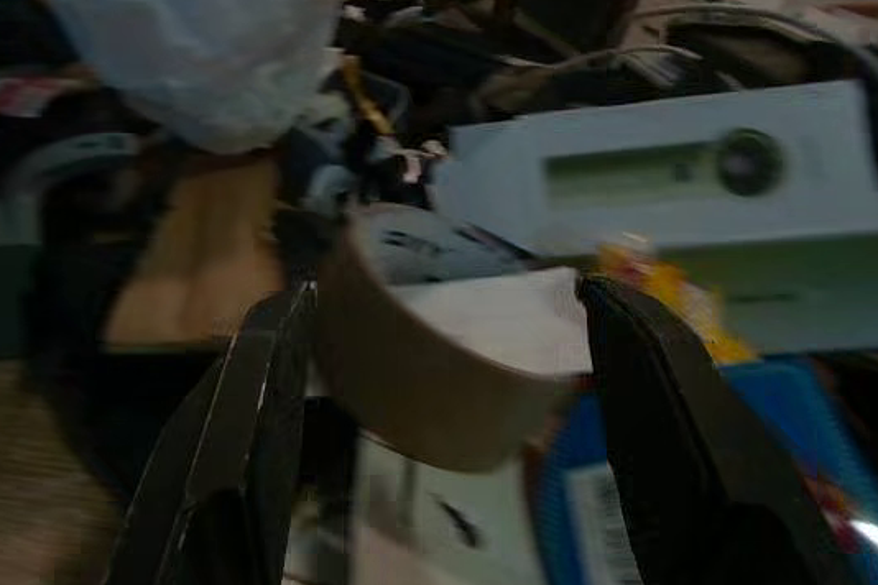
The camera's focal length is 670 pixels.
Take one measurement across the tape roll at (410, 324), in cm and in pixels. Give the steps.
Physical size ≈ 7.4 cm
Endpoints: (321, 274), (552, 405)
Size in the image = √((552 − 321)² + (405 − 274)²) = 266 px
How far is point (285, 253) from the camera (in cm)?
21.9
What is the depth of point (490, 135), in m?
0.26
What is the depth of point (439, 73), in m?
0.36
